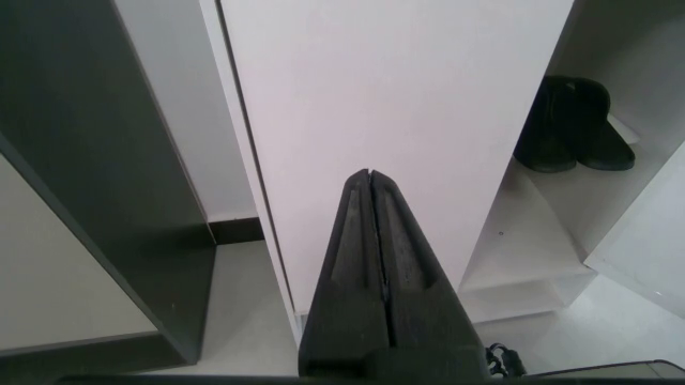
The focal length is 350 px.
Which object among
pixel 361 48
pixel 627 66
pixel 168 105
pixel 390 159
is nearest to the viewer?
pixel 361 48

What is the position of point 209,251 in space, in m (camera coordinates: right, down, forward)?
(-0.285, 0.118, 0.773)

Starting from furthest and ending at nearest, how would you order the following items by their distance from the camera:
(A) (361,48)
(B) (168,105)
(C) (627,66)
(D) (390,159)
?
(B) (168,105)
(C) (627,66)
(D) (390,159)
(A) (361,48)

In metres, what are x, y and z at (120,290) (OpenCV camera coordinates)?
(-0.280, 0.118, 0.451)

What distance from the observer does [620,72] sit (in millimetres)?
493

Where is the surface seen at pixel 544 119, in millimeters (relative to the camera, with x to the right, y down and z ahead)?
(281, -108, 480)

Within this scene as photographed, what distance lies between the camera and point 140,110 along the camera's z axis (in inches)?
20.88

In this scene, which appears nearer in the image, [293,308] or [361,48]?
[361,48]

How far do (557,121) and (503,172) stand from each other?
0.18m

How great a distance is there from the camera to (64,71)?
370 millimetres

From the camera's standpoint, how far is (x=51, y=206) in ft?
1.11

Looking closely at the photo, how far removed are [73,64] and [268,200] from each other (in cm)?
26.6

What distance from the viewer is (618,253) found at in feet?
1.75

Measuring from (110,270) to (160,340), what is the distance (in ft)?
0.76

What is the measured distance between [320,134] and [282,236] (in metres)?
0.14

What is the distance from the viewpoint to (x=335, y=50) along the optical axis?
0.848 ft

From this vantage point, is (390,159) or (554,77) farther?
(554,77)

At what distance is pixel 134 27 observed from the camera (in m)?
0.51

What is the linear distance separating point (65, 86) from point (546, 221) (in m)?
0.75

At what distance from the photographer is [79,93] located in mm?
391

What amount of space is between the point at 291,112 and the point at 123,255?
313mm

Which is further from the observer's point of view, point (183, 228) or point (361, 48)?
point (183, 228)

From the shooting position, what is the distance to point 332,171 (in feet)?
1.13
